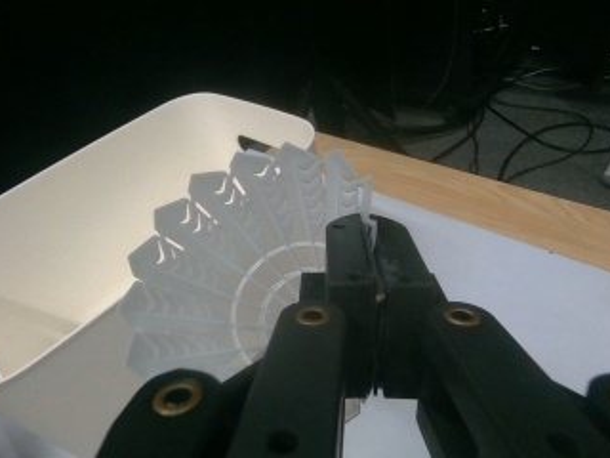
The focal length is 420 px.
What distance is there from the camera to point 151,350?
15.3cm

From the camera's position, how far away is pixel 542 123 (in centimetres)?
152.8

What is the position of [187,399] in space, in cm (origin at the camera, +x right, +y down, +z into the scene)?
(-1.7, 2.5, 6.2)

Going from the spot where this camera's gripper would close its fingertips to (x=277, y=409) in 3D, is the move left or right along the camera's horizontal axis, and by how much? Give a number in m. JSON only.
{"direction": "left", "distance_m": 0.017}

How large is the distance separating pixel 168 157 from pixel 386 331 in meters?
0.37

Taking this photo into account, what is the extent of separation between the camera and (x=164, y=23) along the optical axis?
1233mm

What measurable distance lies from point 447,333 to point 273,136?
0.30 m

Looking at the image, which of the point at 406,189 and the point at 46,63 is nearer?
the point at 406,189

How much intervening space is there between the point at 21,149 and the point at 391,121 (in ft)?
3.89

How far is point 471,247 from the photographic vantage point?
37.7cm

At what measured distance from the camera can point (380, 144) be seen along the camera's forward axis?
1557 millimetres

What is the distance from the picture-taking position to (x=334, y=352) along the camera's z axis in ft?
0.21

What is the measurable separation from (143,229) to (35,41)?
0.93 metres

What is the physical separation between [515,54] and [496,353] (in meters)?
2.09

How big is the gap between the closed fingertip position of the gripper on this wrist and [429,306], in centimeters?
3.6

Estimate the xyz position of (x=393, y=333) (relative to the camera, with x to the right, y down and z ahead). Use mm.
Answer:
(17, 20, 79)

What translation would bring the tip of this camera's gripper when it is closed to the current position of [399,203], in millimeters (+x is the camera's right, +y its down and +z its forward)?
(88, -34, 330)

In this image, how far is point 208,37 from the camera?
1338mm

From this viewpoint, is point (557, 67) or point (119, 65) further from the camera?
point (557, 67)

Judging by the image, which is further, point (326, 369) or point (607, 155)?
point (607, 155)

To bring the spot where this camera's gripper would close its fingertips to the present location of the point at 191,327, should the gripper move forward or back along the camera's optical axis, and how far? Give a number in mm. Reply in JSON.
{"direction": "forward", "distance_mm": 51}

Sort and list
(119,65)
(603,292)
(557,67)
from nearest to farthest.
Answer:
(603,292)
(119,65)
(557,67)

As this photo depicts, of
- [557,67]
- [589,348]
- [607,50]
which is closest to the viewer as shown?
[589,348]

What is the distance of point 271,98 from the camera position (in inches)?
62.11

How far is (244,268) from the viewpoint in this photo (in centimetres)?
17.2

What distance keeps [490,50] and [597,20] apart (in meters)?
0.40

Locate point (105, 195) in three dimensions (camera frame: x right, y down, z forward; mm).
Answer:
(-178, -30, 378)
